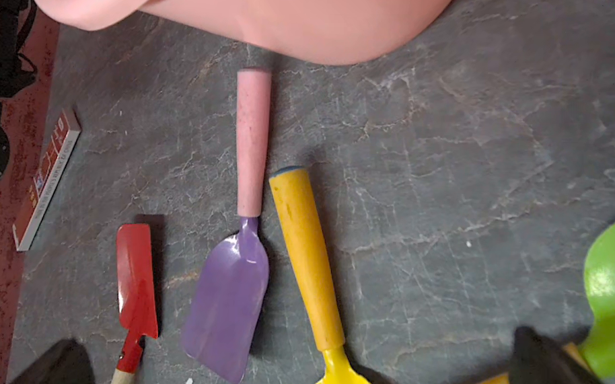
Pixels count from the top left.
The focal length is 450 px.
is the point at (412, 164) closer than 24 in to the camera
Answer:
yes
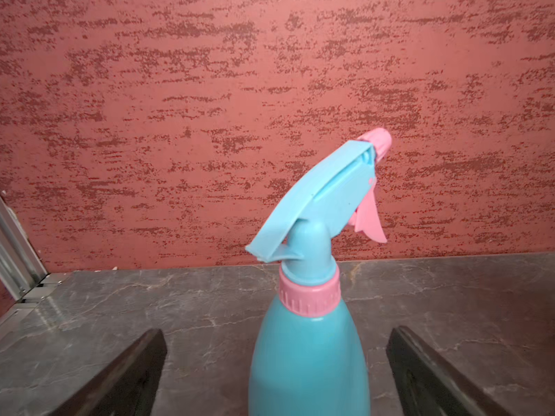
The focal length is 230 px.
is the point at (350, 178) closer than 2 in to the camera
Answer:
no
